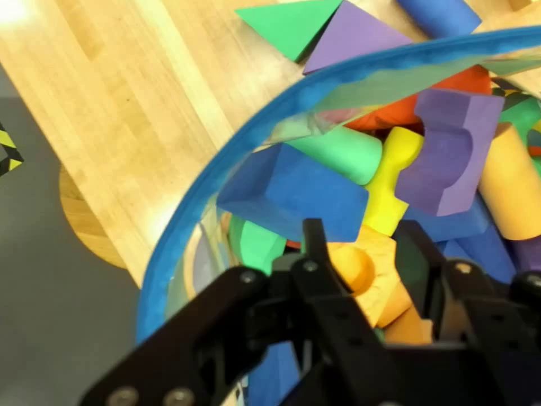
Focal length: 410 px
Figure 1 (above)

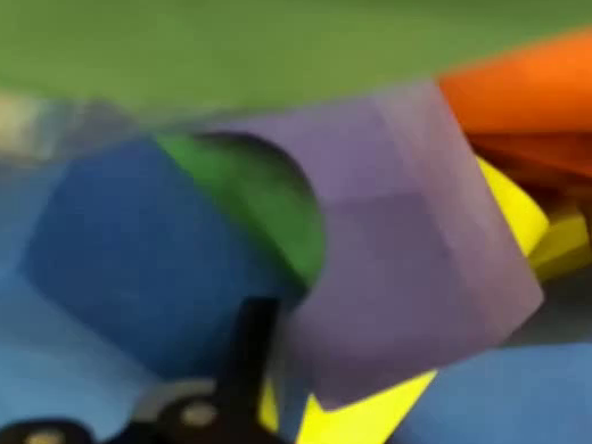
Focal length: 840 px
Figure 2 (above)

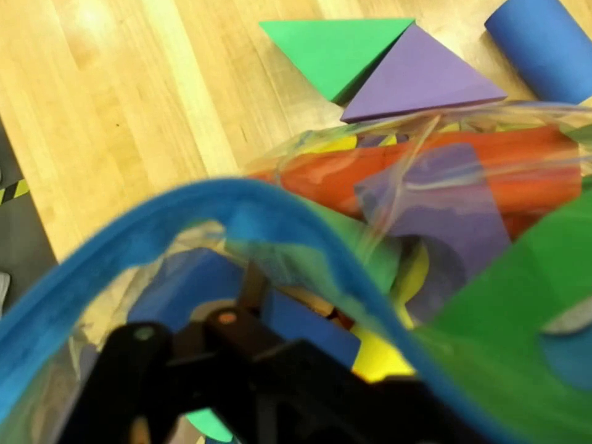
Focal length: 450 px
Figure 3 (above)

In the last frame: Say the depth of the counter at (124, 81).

~38.5 centimeters.

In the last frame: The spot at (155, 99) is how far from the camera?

~37.9 centimeters.

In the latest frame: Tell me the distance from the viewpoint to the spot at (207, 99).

~36.5 centimeters.

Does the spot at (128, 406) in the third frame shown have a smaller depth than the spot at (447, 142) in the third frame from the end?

Yes.

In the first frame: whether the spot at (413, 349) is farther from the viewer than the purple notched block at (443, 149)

No.

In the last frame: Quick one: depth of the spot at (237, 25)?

~34.9 centimeters.

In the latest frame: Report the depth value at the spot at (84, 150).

~40.6 centimeters.

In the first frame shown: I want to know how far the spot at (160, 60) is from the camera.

~45.1 centimeters.

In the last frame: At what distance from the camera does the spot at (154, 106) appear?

~38.0 centimeters.

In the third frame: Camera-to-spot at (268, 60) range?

~34.6 centimeters.

